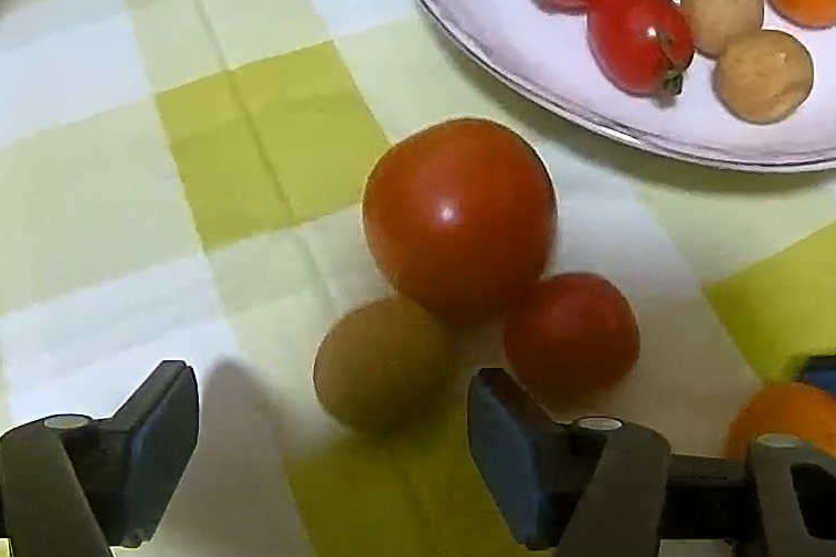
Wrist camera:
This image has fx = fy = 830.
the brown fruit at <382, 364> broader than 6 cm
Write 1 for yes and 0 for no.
0
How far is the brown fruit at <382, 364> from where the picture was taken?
About 6.5 in.
